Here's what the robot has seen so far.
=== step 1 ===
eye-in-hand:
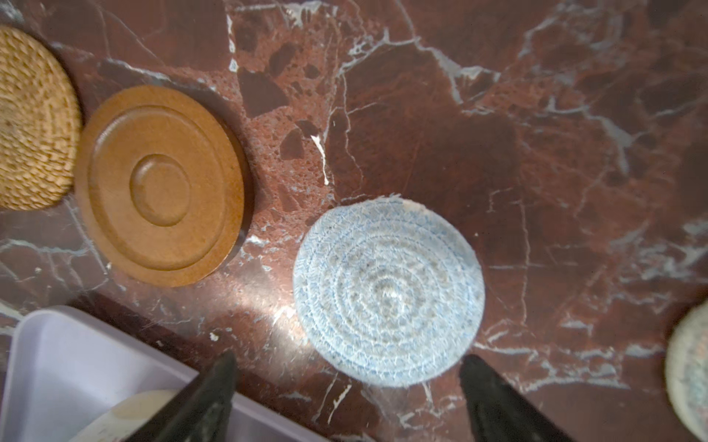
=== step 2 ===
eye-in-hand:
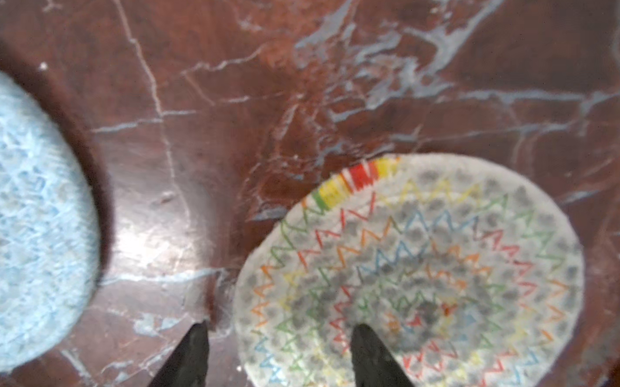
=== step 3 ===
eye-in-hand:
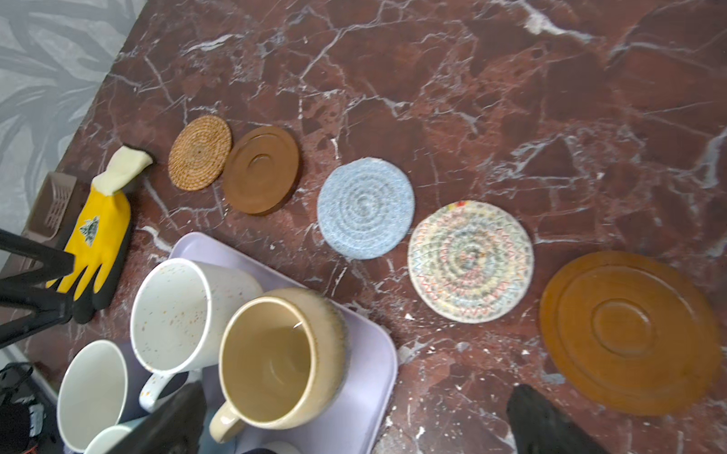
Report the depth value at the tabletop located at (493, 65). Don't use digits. Thirteen inches.
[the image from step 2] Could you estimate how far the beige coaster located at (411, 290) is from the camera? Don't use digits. Four inches.
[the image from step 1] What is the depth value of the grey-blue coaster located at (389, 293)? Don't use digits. Six inches.
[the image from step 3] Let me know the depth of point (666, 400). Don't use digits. Nine inches.
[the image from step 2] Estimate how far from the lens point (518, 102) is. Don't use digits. Three inches.
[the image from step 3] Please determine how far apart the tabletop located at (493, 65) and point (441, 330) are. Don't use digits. Ten inches.
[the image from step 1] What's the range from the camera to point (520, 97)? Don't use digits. Five inches.
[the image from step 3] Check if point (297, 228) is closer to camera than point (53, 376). Yes.
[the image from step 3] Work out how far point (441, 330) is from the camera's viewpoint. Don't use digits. Eleven inches.
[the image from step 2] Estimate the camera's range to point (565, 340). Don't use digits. Four inches.
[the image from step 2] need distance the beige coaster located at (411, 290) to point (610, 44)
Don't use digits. Three inches.
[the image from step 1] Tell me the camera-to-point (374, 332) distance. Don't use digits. Six inches.
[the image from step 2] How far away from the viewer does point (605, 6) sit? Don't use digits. Three inches.
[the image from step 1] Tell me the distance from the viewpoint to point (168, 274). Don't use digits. Six inches.
